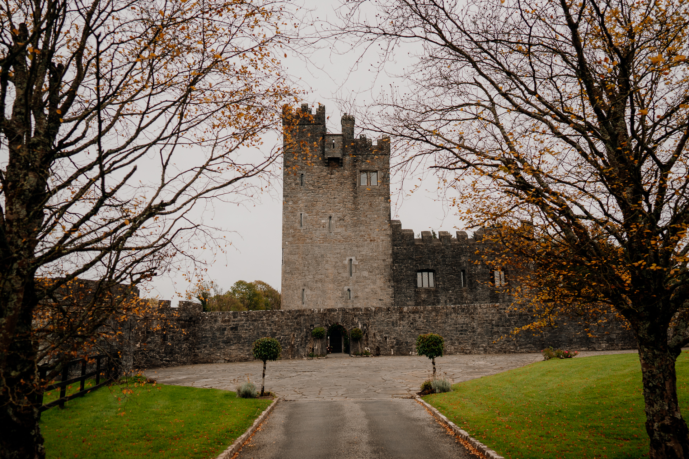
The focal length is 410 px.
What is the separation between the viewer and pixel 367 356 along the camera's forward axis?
2303 cm

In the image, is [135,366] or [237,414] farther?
[135,366]

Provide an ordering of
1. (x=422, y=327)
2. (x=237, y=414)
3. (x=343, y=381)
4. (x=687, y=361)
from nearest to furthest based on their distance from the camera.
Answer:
1. (x=237, y=414)
2. (x=687, y=361)
3. (x=343, y=381)
4. (x=422, y=327)

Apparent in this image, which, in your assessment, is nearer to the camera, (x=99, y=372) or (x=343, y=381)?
(x=99, y=372)

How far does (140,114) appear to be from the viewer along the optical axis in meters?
6.12

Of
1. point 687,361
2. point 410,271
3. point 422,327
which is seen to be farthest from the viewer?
point 410,271

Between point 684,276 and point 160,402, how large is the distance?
38.3 ft

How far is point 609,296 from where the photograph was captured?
19.8 feet

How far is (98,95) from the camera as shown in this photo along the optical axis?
397 cm

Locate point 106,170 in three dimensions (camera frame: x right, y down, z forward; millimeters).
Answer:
(-3005, -750, 5164)

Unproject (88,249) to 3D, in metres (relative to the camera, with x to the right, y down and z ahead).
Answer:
(-3.16, 0.24, 5.05)

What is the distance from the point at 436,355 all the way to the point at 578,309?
5409 mm

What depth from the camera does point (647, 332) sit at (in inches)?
232

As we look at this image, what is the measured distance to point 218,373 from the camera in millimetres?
17781

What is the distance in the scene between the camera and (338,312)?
24000 mm

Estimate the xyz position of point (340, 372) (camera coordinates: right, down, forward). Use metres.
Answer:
(-0.16, 6.11, 17.53)

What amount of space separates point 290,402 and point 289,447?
14.0 feet

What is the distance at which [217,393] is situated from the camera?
12.5 m

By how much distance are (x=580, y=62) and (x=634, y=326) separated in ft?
13.2

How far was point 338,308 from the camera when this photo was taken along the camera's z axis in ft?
79.4

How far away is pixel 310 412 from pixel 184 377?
8561 millimetres

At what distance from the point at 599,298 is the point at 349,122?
27258 millimetres
